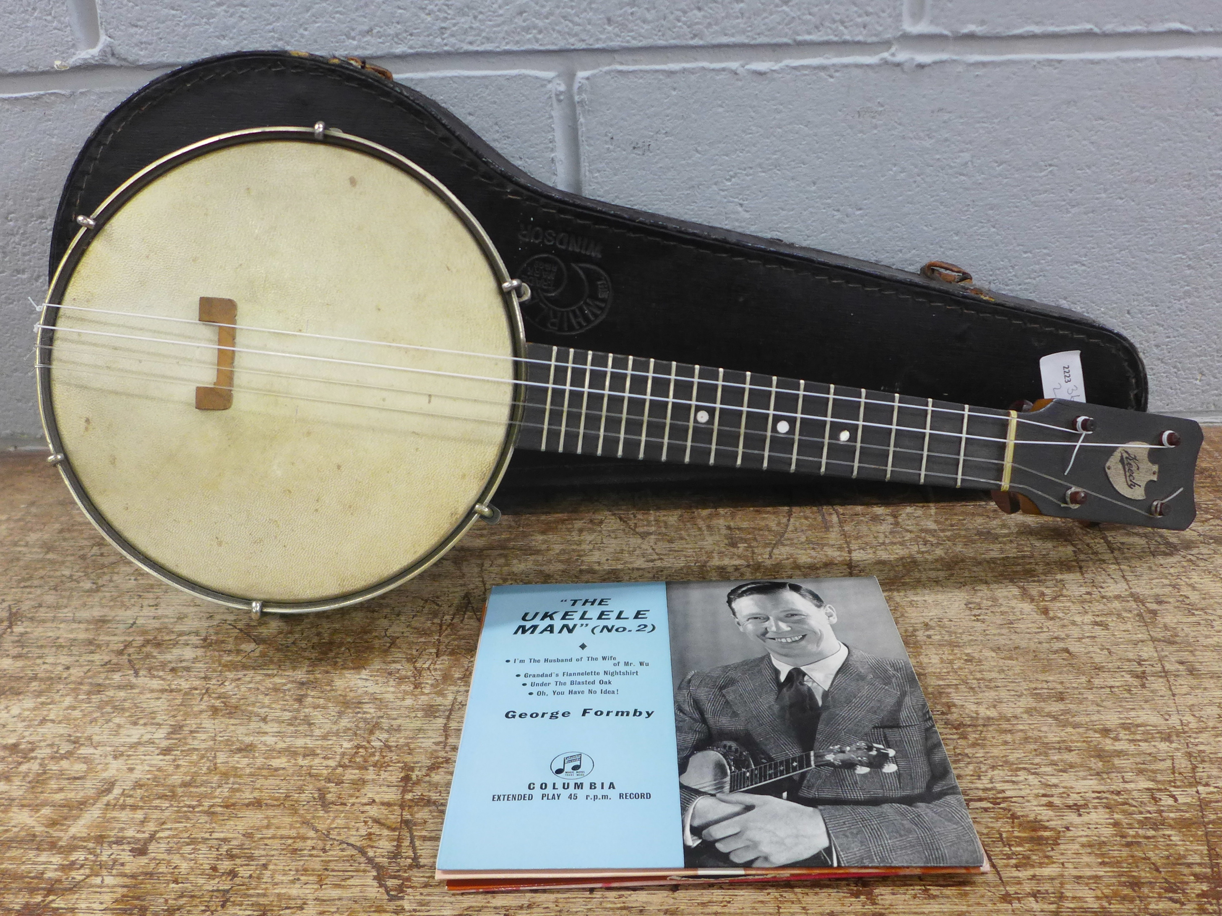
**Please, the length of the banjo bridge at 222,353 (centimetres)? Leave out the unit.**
4.4

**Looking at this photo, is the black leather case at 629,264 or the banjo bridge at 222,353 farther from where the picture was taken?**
black leather case

